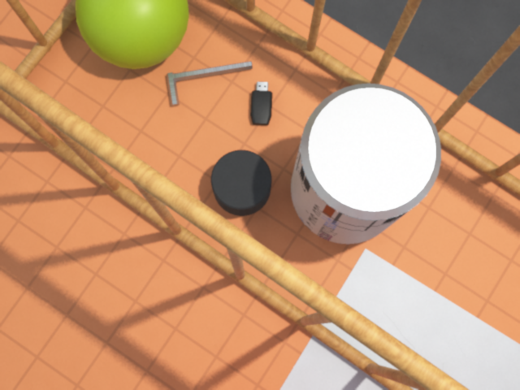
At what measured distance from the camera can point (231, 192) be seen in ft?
1.466

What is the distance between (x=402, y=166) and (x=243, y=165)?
0.119 meters

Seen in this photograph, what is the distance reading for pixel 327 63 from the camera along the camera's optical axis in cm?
48.3

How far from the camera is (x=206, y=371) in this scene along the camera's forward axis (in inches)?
17.86

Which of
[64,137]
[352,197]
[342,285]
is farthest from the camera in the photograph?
[342,285]

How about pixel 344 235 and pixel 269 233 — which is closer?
pixel 344 235

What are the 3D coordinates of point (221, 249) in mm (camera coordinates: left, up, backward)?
(26, -36, -469)

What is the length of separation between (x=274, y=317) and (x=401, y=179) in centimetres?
14.4

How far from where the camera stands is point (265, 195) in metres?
0.447

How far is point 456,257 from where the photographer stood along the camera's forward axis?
0.469m

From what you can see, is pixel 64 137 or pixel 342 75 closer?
pixel 64 137

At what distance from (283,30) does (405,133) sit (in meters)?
0.154

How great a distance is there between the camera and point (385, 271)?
46.6 cm

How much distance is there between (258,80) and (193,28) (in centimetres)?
6.0

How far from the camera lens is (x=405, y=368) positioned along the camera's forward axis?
260 millimetres

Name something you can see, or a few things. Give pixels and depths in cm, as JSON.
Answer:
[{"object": "cylinder", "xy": [241, 182], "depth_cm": 44.8}, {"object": "plug", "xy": [261, 105], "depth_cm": 48.0}]

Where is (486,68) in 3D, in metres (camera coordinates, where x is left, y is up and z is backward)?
(-0.115, 0.064, -0.362)

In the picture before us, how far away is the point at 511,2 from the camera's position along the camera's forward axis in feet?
3.929
